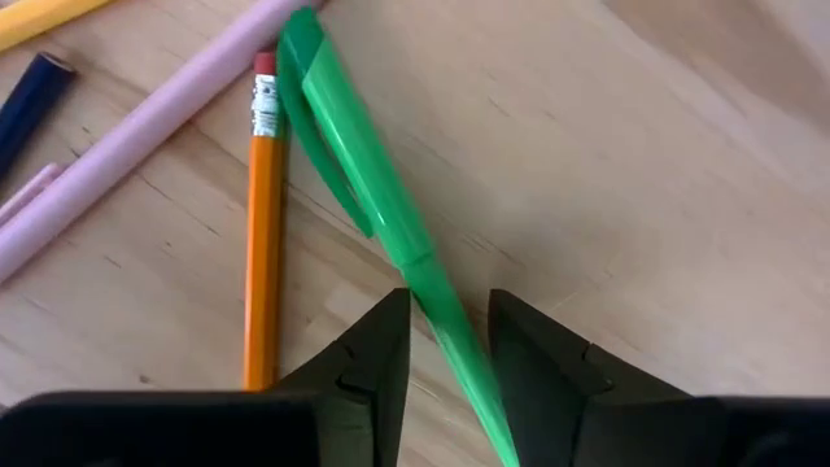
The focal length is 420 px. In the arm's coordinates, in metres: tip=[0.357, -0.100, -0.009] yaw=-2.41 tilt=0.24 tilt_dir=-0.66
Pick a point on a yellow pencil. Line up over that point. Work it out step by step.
Yellow pencil: at (23, 27)
Where the gripper would land: (456, 309)
Error right in the picture ≈ -0.109 m
Error up in the picture ≈ 0.071 m
Picture right, in the arm's axes = (cos(yaw), sin(yaw)) = (cos(-2.41), sin(-2.41)) = (-0.744, -0.668)
Picture up, in the arm's axes = (-sin(yaw), cos(yaw)) = (0.668, -0.744)
Move = error right * picture right + error up * picture up = -0.109 * (-0.744, -0.668) + 0.071 * (0.668, -0.744) = (0.129, 0.020) m
Target = tip + move = (0.357, -0.100) + (0.129, 0.020) = (0.486, -0.080) m
Length of the move = sqrt(0.129^2 + 0.020^2) = 0.131 m
Lined up to begin with (within 0.02 m)? 0.131 >= 0.02, so no
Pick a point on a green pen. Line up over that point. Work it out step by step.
Green pen: at (324, 104)
Where the gripper would land: (456, 309)
Error right in the picture ≈ -0.033 m
Error up in the picture ≈ 0.051 m
Picture right, in the arm's axes = (cos(yaw), sin(yaw)) = (cos(-2.41), sin(-2.41)) = (-0.744, -0.668)
Picture up, in the arm's axes = (-sin(yaw), cos(yaw)) = (0.668, -0.744)
Move = error right * picture right + error up * picture up = -0.033 * (-0.744, -0.668) + 0.051 * (0.668, -0.744) = (0.059, -0.016) m
Target = tip + move = (0.357, -0.100) + (0.059, -0.016) = (0.416, -0.116) m
Length of the move = sqrt(0.059^2 + (-0.016)^2) = 0.061 m
Lined up to begin with (within 0.02 m)? 0.061 >= 0.02, so no
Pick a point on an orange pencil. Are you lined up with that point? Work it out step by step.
Orange pencil: at (266, 140)
Where the gripper would land: (456, 309)
Error right in the picture ≈ -0.048 m
Error up in the picture ≈ 0.043 m
Picture right, in the arm's axes = (cos(yaw), sin(yaw)) = (cos(-2.41), sin(-2.41)) = (-0.744, -0.668)
Picture up, in the arm's axes = (-sin(yaw), cos(yaw)) = (0.668, -0.744)
Move = error right * picture right + error up * picture up = -0.048 * (-0.744, -0.668) + 0.043 * (0.668, -0.744) = (0.064, 0.000) m
Target = tip + move = (0.357, -0.100) + (0.064, 0.000) = (0.421, -0.100) m
Length of the move = sqrt(0.064^2 + 0.000^2) = 0.064 m
Lined up (within 0.02 m)? 0.064 >= 0.02, so no
